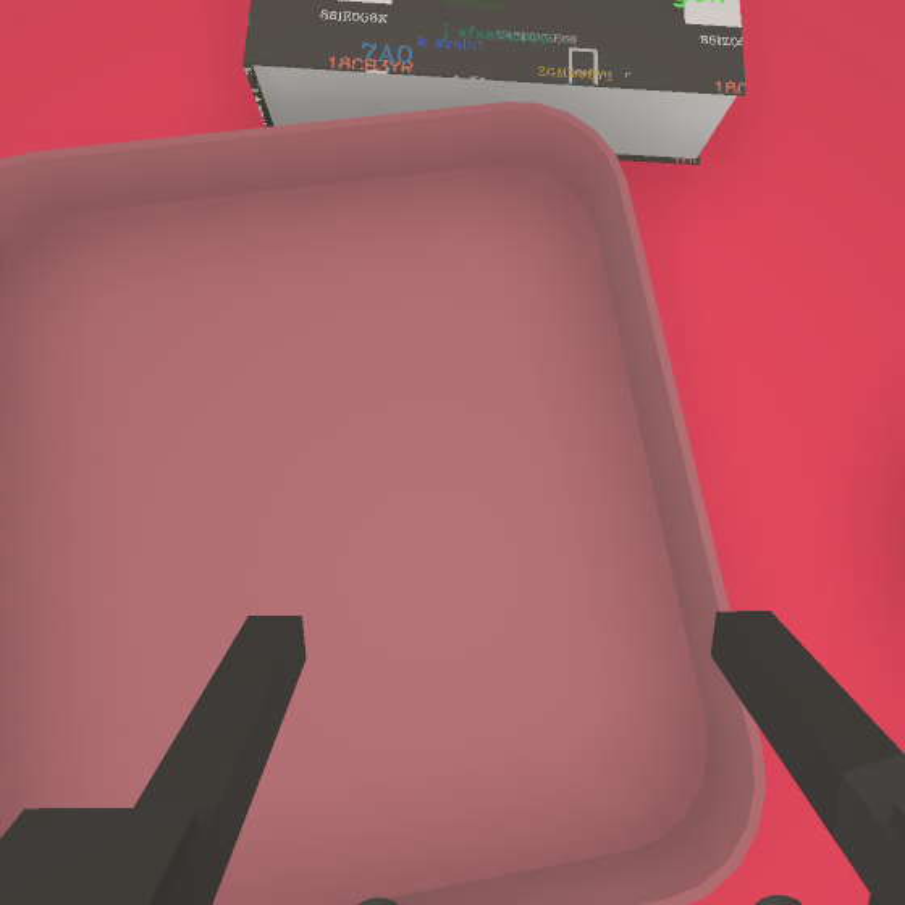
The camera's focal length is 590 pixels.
Distance and direction, both horizontal and vertical, from the gripper's aim to the tray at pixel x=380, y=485?
[A] left 35 mm, then up 0 mm
[B] right 35 mm, then up 0 mm
-> A
is point x=900, y=235 more right than the gripper fingers
[A] Yes
[B] No
-> A
how far to point x=141, y=20 from the fingertips
[A] 153 mm
[B] 86 mm
[C] 273 mm
[D] 48 mm
-> C
